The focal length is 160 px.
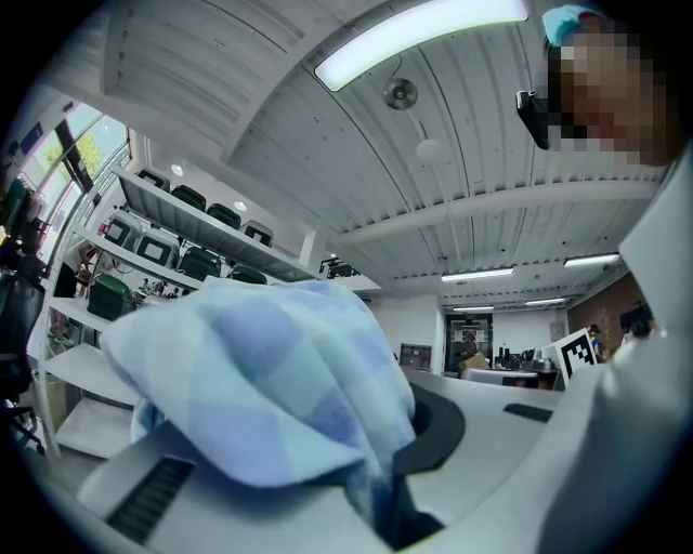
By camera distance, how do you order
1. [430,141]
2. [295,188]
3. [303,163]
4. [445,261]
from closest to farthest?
[430,141], [303,163], [295,188], [445,261]

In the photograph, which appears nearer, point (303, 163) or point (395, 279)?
point (303, 163)

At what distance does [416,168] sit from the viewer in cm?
137.4

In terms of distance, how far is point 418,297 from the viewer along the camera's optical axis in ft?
15.436

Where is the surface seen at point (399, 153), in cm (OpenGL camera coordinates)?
(46.5, 117.5, -126.8)

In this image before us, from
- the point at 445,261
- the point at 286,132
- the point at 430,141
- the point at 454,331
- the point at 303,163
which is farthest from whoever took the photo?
the point at 454,331

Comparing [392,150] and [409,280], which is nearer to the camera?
[392,150]

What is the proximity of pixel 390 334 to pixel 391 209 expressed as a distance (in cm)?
387.7

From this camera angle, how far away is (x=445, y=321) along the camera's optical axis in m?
5.431

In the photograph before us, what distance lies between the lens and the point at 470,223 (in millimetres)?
1832

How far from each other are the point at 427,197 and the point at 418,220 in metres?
0.286

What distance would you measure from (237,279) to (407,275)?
343.2 centimetres

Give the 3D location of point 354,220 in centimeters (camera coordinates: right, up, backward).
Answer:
(7.9, 85.3, -229.5)

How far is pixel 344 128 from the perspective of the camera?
1.122 m

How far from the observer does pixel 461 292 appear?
415.7cm

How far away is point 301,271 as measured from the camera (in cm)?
147.4

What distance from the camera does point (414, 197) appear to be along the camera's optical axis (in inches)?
67.71

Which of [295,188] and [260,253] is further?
[295,188]

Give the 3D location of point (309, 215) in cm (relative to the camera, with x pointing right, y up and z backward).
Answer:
(-56.6, 88.9, -218.6)

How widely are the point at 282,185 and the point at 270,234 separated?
2.913 feet

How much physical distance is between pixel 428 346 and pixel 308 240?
4020mm

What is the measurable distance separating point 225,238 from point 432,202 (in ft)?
7.058

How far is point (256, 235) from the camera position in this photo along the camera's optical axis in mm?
1282
